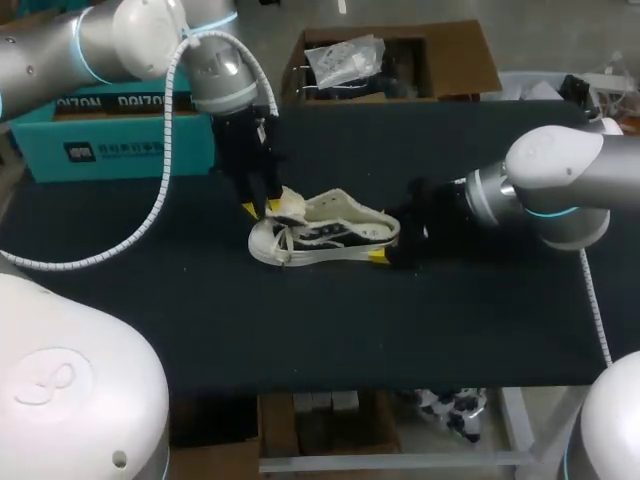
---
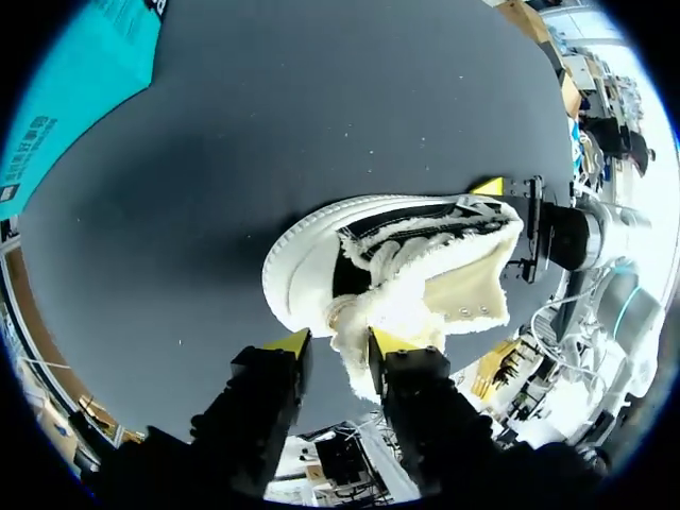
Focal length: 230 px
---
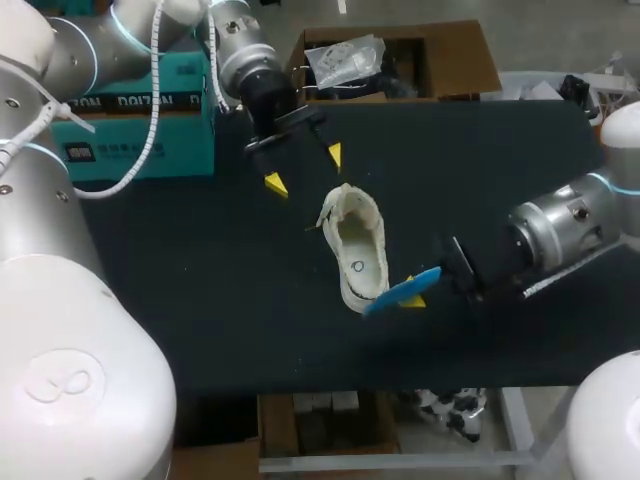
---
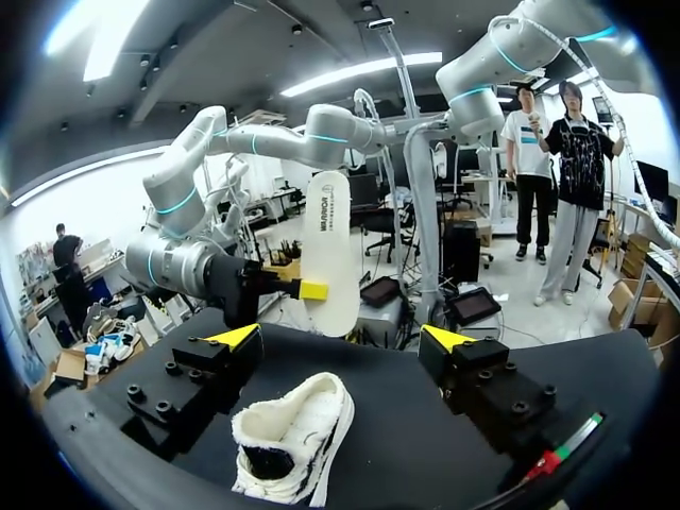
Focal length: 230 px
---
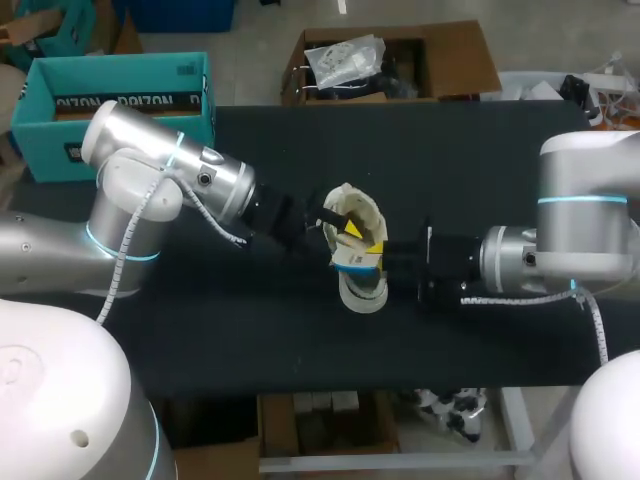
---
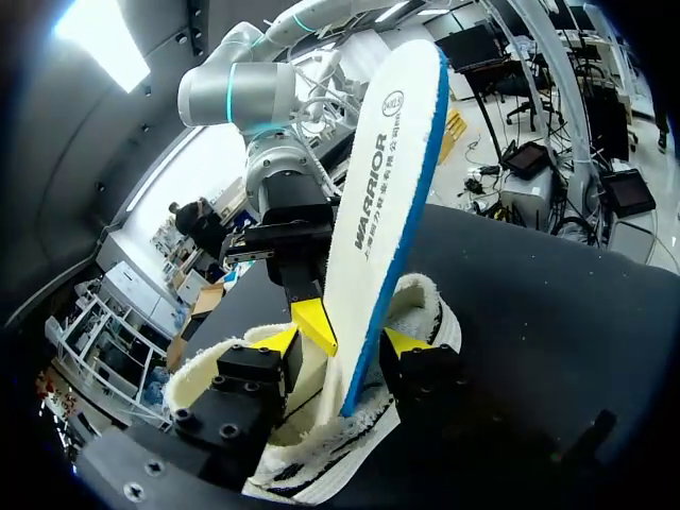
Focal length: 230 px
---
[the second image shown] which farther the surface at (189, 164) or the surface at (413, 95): the surface at (413, 95)
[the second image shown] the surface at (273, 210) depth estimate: 16.9 cm
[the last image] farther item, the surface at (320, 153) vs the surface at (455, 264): the surface at (320, 153)
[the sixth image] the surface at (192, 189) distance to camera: 365.2 cm
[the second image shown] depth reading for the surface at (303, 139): 15.9 cm
